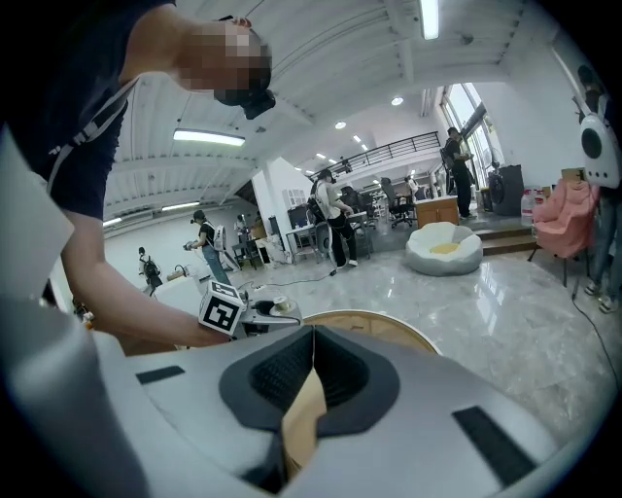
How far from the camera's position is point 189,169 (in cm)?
255.1

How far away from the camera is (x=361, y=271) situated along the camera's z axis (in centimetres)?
204.0

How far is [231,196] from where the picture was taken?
475.4 cm

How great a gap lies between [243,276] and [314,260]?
198.6 centimetres

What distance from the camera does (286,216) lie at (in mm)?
3701

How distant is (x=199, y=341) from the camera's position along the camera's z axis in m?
0.21

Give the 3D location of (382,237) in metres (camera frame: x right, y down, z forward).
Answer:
(1.285, -0.257, 2.571)

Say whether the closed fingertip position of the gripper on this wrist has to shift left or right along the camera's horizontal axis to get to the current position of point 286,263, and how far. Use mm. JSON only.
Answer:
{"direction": "left", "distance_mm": 706}

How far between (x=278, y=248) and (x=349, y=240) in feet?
6.87

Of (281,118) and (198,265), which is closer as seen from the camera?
(281,118)

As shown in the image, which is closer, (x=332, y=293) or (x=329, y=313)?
(x=329, y=313)

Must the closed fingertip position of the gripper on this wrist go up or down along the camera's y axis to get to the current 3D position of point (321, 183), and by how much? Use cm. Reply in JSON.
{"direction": "up", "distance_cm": 101.9}

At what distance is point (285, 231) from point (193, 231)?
354.9cm

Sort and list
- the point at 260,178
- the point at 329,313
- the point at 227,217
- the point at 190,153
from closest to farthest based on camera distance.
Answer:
the point at 329,313 → the point at 190,153 → the point at 260,178 → the point at 227,217

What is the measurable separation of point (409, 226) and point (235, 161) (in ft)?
13.76

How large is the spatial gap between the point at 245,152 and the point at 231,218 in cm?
292.3

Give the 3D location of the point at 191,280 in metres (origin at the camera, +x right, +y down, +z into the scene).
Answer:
(-2.099, 0.501, 2.090)

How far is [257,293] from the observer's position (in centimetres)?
229.7

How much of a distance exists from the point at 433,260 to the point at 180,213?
6502mm

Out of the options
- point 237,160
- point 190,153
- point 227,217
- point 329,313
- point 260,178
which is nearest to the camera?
point 329,313

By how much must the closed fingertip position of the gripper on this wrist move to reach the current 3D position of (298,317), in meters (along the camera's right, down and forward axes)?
(-0.024, 0.090, 0.195)

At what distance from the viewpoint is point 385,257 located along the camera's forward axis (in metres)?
2.30

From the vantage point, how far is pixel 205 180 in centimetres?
338.2

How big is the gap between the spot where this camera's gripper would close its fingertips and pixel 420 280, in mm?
1703

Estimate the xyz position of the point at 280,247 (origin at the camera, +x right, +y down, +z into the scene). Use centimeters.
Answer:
(-86.4, -10.7, 378.9)

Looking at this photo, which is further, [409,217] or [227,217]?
[227,217]

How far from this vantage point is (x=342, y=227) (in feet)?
6.97
